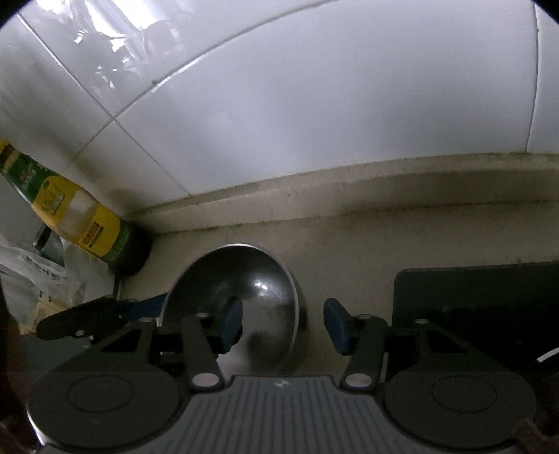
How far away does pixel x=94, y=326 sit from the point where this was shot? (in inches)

Depth: 5.8 inches.

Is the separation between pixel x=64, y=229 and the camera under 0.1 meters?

no

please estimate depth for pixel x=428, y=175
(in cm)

16.0 centimeters, roughly.

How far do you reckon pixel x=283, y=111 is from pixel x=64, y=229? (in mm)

It comes to 279 millimeters.

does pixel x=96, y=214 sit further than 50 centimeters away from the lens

no

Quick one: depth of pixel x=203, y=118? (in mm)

Maybe 175 millimeters.

